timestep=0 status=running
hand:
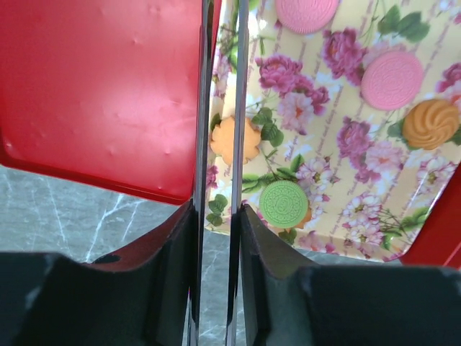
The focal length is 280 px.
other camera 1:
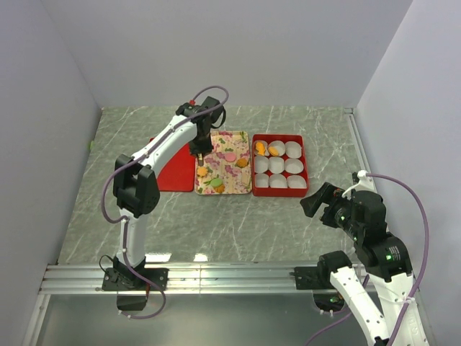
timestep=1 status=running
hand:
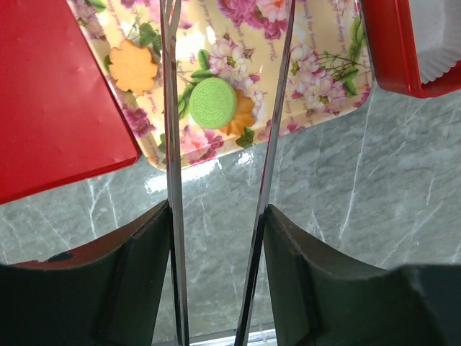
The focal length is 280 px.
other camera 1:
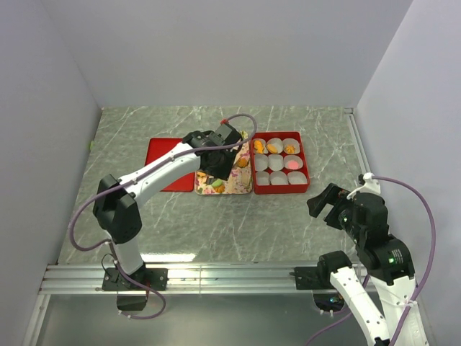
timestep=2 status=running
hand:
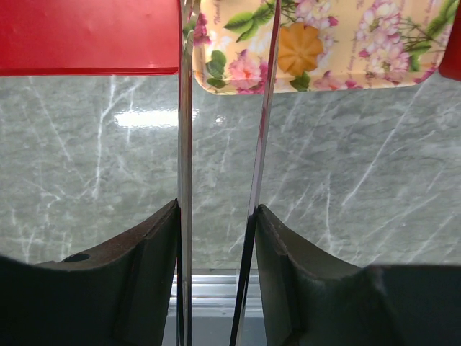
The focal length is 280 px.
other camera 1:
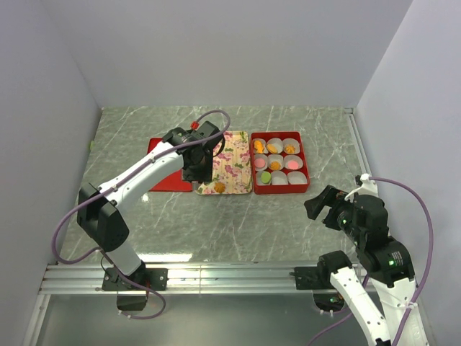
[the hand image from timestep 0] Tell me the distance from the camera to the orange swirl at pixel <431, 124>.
Maybe 22.2 centimeters.
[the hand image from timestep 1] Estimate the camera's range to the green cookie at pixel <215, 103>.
Depth: 24.3 centimeters.
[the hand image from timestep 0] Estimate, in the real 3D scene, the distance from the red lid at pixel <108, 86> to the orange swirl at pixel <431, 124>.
roughly 27.1 centimeters
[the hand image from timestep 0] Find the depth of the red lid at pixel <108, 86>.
The red lid at pixel <108, 86> sits about 24.8 centimeters away.
